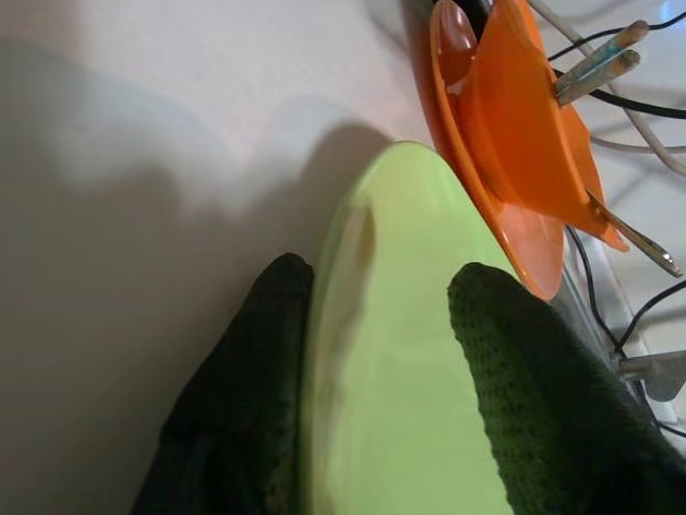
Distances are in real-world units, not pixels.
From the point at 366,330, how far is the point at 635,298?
0.51m

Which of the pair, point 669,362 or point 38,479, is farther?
point 669,362

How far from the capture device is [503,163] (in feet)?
0.79

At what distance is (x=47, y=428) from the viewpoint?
0.210 feet

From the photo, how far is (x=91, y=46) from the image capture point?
0.09m

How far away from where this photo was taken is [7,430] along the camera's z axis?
0.06 meters

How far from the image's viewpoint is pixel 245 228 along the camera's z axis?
105mm

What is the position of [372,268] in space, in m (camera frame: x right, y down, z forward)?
(0.009, 0.004, 0.135)

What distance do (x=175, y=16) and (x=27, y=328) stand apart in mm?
80

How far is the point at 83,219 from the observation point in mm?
76

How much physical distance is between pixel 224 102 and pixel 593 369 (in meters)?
0.10

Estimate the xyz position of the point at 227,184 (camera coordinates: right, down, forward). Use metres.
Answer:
(-0.027, -0.017, 0.104)

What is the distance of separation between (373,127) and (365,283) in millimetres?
76

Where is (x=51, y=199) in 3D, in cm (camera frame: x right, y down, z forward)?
(-4.9, -1.0, 7.3)

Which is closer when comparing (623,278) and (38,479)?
(38,479)

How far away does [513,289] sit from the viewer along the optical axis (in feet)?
0.27

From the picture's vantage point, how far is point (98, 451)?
0.07 m

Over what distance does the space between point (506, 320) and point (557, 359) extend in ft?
0.04

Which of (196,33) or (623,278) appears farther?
(623,278)

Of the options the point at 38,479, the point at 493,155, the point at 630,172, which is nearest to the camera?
the point at 38,479

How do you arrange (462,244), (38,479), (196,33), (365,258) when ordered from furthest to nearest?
1. (462,244)
2. (365,258)
3. (196,33)
4. (38,479)

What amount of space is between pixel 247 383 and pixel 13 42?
0.229 ft

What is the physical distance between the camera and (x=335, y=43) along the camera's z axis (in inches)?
6.75
